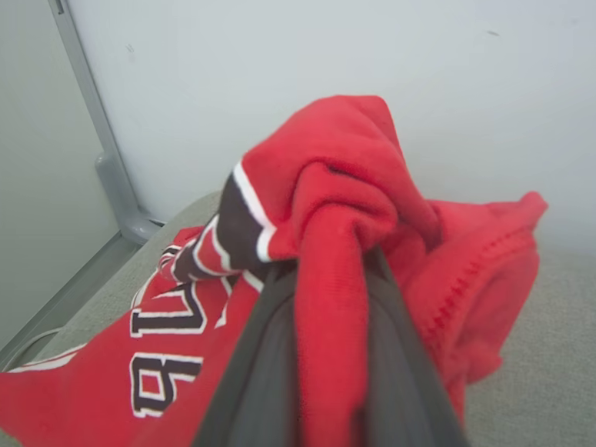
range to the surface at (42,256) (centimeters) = 67.4
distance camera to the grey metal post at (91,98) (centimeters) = 66.4
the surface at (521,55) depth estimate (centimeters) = 37.5
